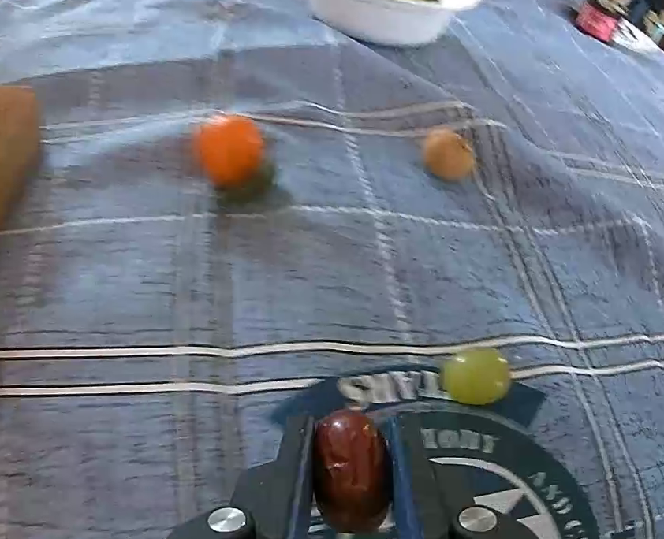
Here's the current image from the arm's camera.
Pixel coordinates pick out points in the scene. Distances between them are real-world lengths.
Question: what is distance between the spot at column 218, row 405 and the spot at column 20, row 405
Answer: 7.6 cm.

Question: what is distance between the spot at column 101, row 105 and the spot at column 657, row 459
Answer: 35.0 cm.

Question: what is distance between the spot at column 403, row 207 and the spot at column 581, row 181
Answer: 10.9 cm.

